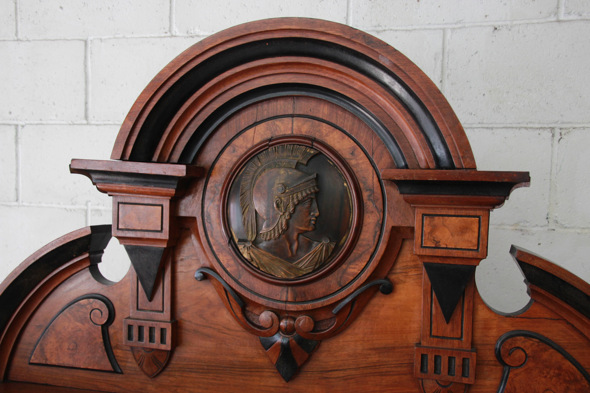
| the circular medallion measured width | 29.2 cm |
